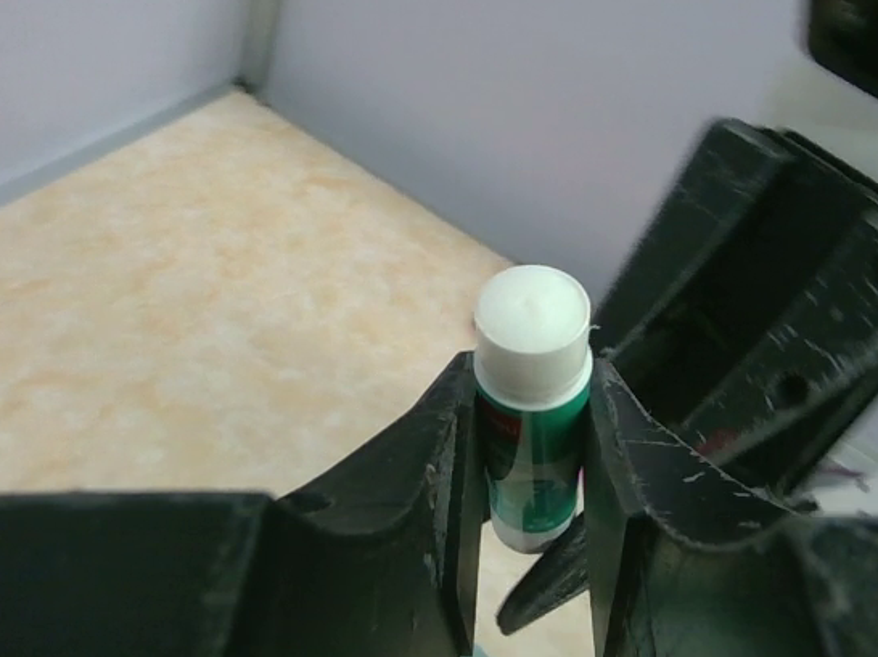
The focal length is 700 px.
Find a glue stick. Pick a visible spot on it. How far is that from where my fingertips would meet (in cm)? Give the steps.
Where the fingertips would meet: at (530, 376), depth ≈ 14.9 cm
Glue stick: at (531, 359), depth ≈ 10.2 cm
Ahead = object depth - fingertip depth = 10.2 - 14.9 = -4.7 cm
Right of the fingertips ≈ 0.0 cm
Down from the fingertips ≈ -0.9 cm
Straight-line distance = √(ahead² + right² + down²) = √((-4.7)² + 0.0² + (-0.9)²) = 4.8 cm
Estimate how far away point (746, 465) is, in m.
0.169
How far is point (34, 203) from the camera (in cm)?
62.1
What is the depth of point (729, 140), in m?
0.169
